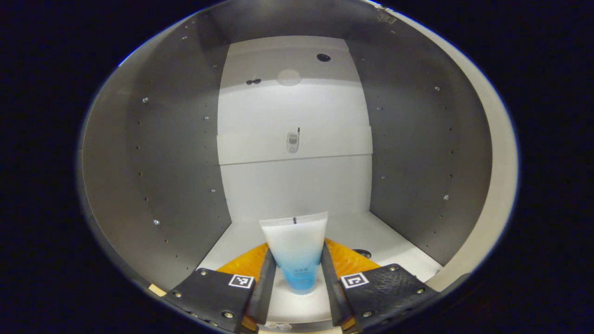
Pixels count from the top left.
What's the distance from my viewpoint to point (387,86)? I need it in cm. About 21.0 cm.
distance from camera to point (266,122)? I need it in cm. Point (266,122) sits about 31.8 cm away.
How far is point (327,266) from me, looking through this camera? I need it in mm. 89 mm, roughly.
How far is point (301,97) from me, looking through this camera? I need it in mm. 315 mm, roughly.
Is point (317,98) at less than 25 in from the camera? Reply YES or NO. YES.
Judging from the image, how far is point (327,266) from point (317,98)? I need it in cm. Best guess: 36.1 cm.
